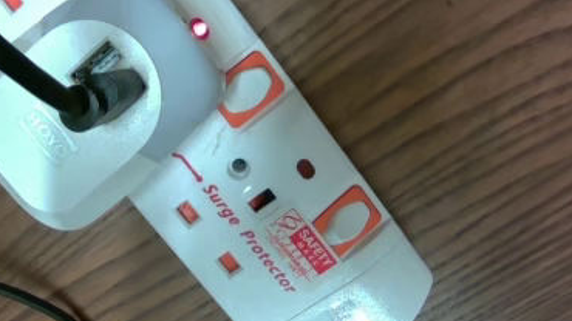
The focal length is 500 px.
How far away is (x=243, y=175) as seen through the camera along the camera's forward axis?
15.9 centimetres

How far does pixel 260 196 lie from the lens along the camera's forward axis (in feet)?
0.529

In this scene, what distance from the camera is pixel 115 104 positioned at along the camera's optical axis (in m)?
0.107

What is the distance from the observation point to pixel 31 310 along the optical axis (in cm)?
19.4

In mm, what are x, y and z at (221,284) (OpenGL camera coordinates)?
(-22, -43, -168)

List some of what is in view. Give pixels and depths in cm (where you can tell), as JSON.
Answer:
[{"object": "rocker", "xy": [248, 87], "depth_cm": 15.6}, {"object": "socket", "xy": [342, 280], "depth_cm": 16.8}, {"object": "white adapter", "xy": [39, 156], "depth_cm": 12.1}, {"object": "red light", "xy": [200, 30]}]

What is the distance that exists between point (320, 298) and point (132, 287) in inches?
3.03

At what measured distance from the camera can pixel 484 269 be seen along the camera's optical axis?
0.655 ft

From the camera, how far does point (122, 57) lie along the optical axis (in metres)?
0.117

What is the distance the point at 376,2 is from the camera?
0.580 ft

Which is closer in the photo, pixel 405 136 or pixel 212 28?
pixel 212 28

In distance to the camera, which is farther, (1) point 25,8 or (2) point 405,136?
(2) point 405,136

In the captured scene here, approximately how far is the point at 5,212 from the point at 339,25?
0.144 metres

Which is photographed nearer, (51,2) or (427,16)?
(51,2)

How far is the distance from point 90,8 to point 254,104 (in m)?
0.057

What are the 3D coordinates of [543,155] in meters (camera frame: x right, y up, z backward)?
(0.089, 0.001, -0.192)

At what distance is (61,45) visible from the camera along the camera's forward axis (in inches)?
4.59

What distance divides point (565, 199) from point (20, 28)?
195 mm
